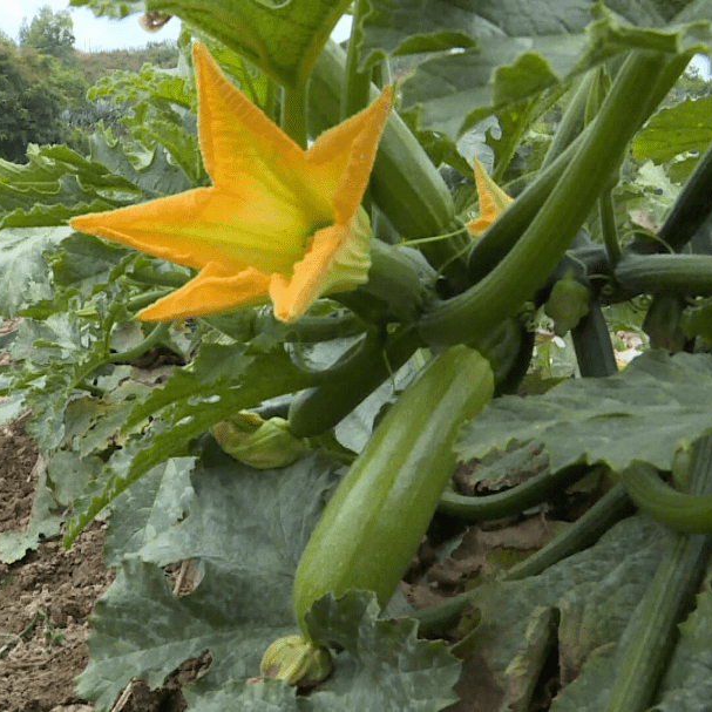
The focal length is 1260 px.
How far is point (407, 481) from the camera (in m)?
0.73
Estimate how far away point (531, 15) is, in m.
0.56
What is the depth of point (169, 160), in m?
1.01
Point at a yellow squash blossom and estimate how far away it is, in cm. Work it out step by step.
Pixel: (257, 210)
Endpoints: (74, 228), (373, 157)
Apparent size = sqrt((373 - 74)^2 + (228 - 157)^2) = 307 px
Actual size ≈ 15.5 cm
Depth = focal length * actual size / apparent size = 1260 * 15.5 / 307 = 63.6 cm
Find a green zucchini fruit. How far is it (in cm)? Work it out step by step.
Pixel: (393, 486)
Endpoints: (302, 632), (474, 351)
Apparent size = sqrt((474 - 302)^2 + (632 - 351)^2) = 329 px
Actual size ≈ 19.2 cm
Depth = focal length * actual size / apparent size = 1260 * 19.2 / 329 = 73.5 cm
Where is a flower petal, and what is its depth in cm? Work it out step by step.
Pixel: (201, 231)
Endpoints: (74, 218), (302, 241)
Apparent size = sqrt((302 - 74)^2 + (241 - 218)^2) = 229 px
Actual size ≈ 11.7 cm
Depth = focal length * actual size / apparent size = 1260 * 11.7 / 229 = 64.4 cm
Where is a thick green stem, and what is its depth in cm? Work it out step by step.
Pixel: (553, 212)
Endpoints: (456, 343), (664, 56)
Apparent size = sqrt((664 - 456)^2 + (343 - 56)^2) = 354 px
Actual size ≈ 19.3 cm
Depth = focal length * actual size / apparent size = 1260 * 19.3 / 354 = 68.7 cm
